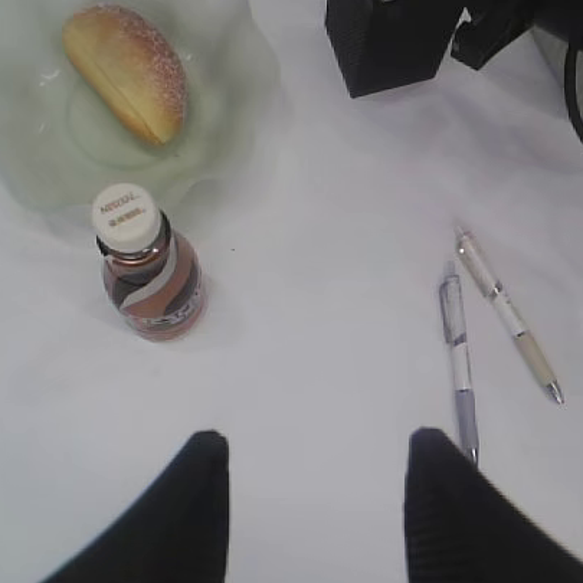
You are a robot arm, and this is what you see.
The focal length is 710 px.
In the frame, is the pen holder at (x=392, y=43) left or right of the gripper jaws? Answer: Right
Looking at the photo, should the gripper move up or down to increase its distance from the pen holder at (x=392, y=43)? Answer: Down
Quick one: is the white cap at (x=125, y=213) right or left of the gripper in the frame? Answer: Left
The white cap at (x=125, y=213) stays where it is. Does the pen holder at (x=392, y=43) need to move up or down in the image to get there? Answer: Down
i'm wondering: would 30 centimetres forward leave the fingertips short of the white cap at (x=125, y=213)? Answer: No
